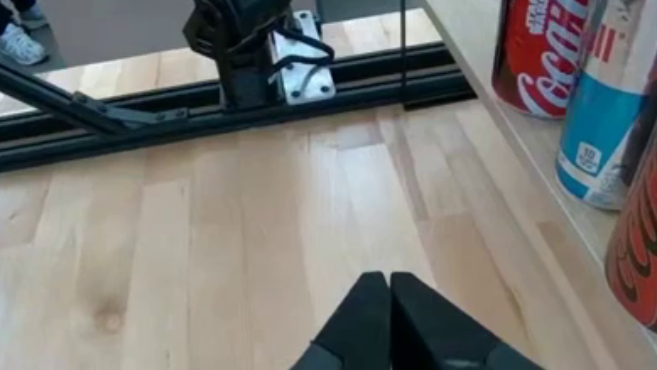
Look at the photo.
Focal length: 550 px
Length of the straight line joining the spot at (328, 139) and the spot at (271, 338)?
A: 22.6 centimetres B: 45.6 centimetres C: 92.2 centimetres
A
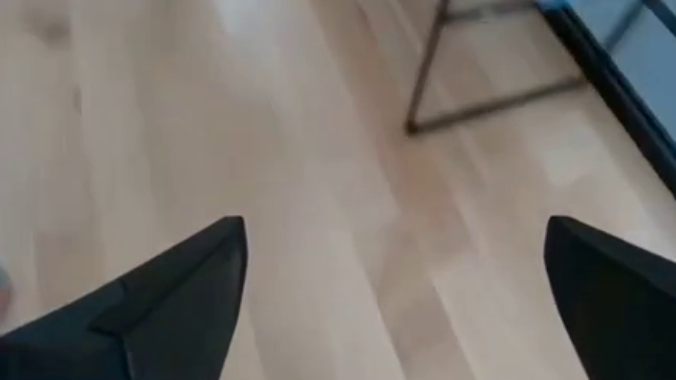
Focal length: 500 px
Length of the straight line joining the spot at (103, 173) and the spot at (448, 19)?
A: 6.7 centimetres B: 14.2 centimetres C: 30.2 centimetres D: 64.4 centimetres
C
